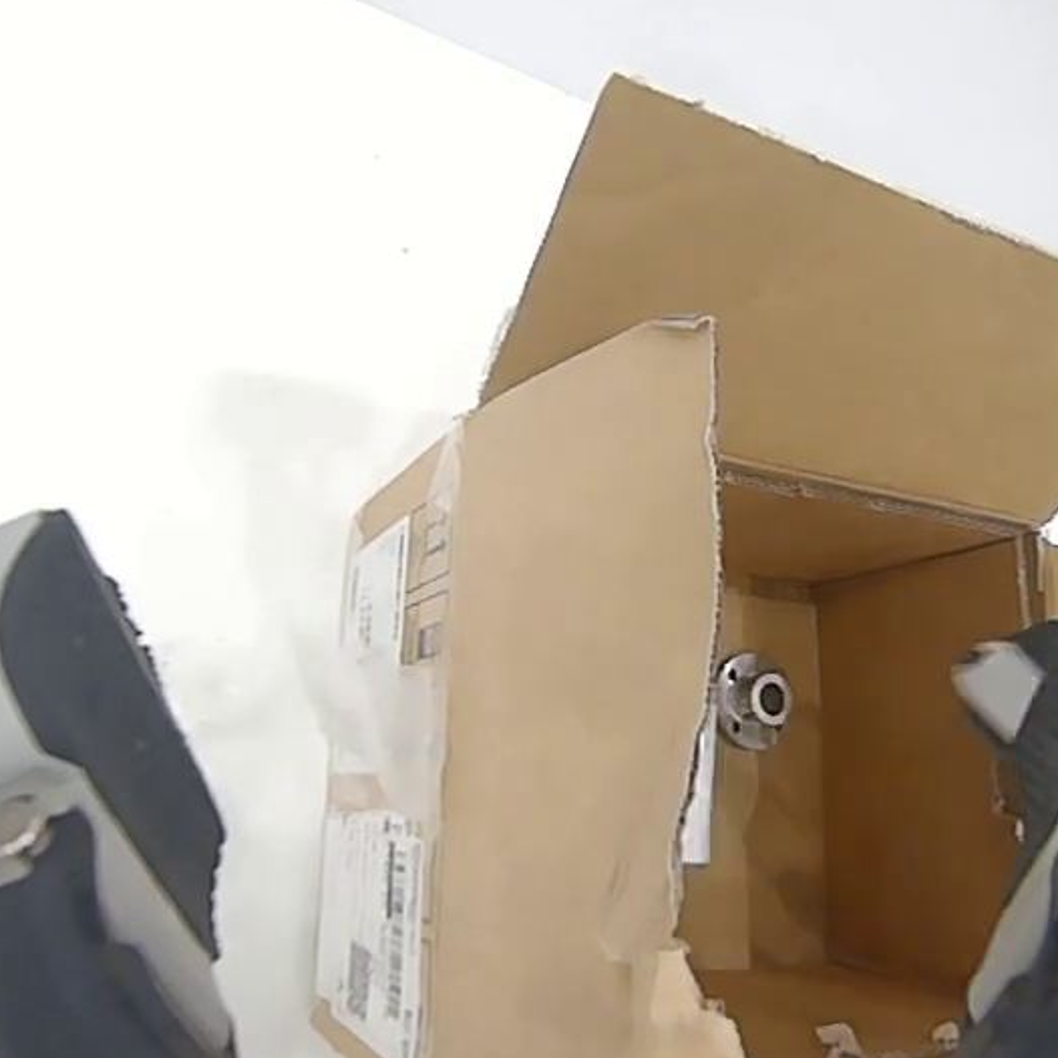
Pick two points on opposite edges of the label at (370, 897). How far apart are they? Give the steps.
True span ≈ 8.4 cm
Edges: (368, 1044), (372, 810)
Span in the image = √((372 - 368)² + (1044 - 810)²) = 234 px
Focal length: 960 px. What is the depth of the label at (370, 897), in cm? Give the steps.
Distance = focal length × true span / span in the image = 960 × 8.4 / 234 = 34.5 cm
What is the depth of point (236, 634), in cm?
43.9
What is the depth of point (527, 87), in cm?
57.7
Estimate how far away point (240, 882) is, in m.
0.42
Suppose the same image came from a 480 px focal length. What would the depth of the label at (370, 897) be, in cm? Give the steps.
Distance = focal length × true span / span in the image = 480 × 8.4 / 234 = 17.2 cm
